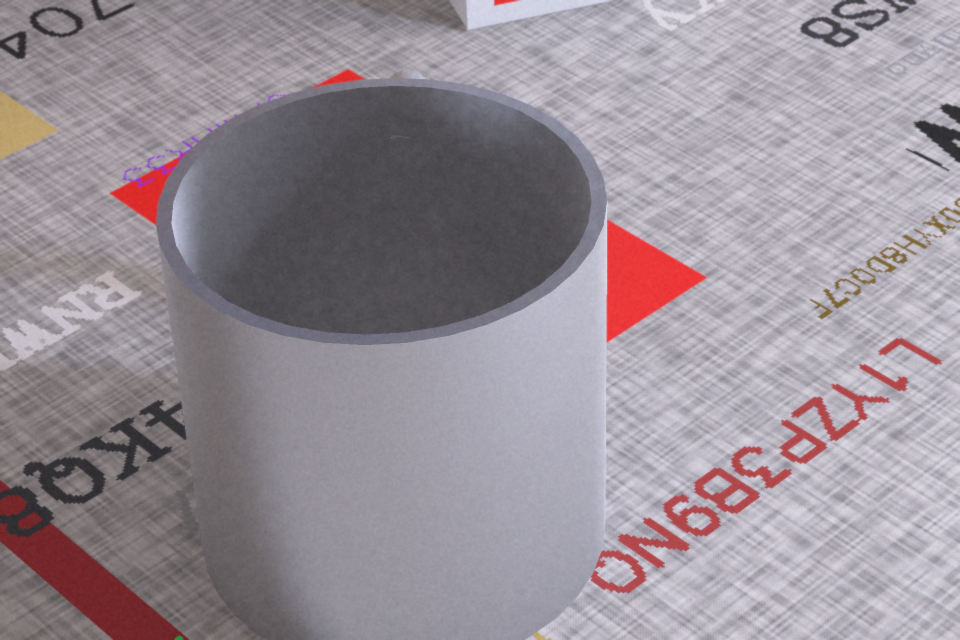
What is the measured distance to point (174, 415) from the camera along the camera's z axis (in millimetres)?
541

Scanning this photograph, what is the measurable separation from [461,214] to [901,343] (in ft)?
0.383

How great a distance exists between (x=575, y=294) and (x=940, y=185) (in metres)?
0.191

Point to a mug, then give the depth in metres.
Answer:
(392, 428), 0.436 metres

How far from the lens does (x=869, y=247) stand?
0.583 metres

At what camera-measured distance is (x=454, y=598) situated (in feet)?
1.531

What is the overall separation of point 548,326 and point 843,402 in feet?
0.404

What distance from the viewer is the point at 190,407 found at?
1.525 ft

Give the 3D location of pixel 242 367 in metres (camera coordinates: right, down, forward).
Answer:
(-0.044, 0.009, 0.437)

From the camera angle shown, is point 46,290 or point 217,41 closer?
point 46,290

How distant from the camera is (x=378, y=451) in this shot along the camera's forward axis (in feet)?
1.442

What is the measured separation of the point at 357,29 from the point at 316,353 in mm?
258

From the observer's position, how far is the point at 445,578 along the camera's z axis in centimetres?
46.3

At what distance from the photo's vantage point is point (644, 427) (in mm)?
533

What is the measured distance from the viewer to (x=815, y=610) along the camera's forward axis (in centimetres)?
48.8

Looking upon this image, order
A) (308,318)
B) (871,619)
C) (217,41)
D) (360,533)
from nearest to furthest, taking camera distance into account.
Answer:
1. (360,533)
2. (871,619)
3. (308,318)
4. (217,41)

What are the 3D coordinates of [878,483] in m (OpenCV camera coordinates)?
(0.087, 0.036, 0.517)

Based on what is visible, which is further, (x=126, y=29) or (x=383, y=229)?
(x=126, y=29)
